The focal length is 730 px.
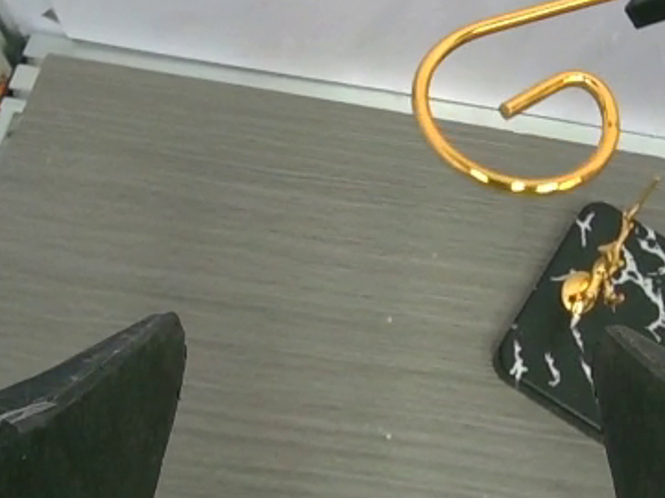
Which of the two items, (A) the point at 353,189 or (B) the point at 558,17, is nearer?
(B) the point at 558,17

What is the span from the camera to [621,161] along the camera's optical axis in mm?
506

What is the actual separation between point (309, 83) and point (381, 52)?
0.060 meters

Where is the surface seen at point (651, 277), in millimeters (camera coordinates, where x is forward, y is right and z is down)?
(448, 204, 18)

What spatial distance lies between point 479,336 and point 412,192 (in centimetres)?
10.9

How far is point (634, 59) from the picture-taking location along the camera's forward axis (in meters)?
0.464

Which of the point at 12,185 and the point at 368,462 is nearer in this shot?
the point at 368,462

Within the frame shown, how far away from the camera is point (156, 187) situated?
1.625ft

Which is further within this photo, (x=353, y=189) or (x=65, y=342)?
(x=353, y=189)

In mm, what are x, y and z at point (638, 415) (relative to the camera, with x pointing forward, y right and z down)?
(118, 52, 28)

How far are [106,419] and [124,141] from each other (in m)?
0.421

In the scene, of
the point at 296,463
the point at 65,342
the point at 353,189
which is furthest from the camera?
the point at 353,189

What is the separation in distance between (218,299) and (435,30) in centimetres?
22.5

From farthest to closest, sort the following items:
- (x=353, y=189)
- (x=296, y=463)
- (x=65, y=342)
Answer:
(x=353, y=189), (x=65, y=342), (x=296, y=463)

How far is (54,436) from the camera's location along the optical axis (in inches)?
3.83

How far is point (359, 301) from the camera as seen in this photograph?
46.3cm

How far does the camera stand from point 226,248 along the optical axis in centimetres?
47.7

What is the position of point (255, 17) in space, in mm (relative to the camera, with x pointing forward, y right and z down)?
(498, -51, -157)

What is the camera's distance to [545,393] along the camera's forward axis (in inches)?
16.55

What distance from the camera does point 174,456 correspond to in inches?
16.72

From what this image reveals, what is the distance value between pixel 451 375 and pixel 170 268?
0.190 meters

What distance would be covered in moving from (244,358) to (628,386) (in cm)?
34.4

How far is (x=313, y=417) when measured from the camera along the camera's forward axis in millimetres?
433
